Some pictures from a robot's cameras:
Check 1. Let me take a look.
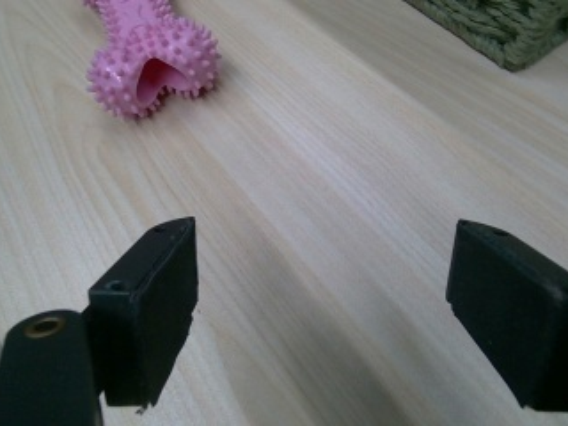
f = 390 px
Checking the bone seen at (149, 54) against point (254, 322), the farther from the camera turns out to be the bone seen at (149, 54).
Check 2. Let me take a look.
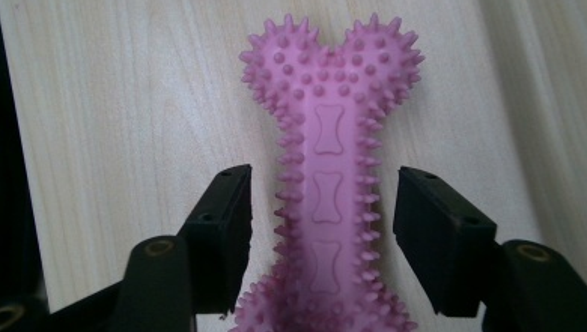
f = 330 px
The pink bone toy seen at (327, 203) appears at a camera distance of 0.100 m.
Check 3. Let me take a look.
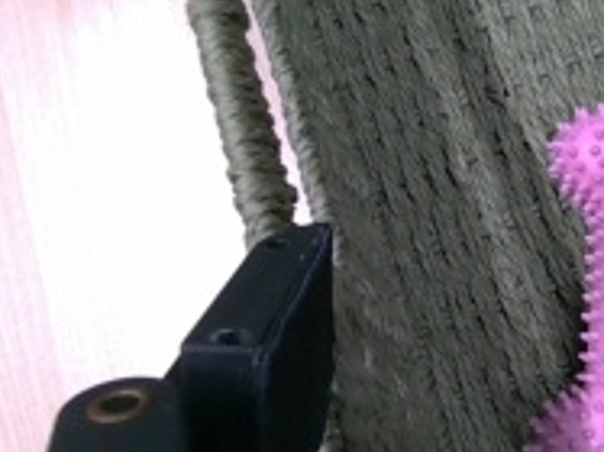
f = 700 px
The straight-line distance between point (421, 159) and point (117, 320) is 0.130 m.
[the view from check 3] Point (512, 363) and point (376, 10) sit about 0.138 m from each other.
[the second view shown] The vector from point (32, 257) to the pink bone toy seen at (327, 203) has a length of 0.214 m.
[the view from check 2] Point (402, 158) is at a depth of 0.125 m.
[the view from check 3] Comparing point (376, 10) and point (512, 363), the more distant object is point (376, 10).
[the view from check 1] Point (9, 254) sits 0.161 m from the camera.
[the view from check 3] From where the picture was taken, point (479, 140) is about 0.237 m away.
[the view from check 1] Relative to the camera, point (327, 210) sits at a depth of 0.151 m.
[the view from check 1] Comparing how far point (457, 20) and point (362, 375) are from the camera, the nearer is point (362, 375).
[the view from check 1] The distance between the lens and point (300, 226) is 0.150 m.
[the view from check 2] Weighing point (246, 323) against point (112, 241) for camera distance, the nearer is point (246, 323).
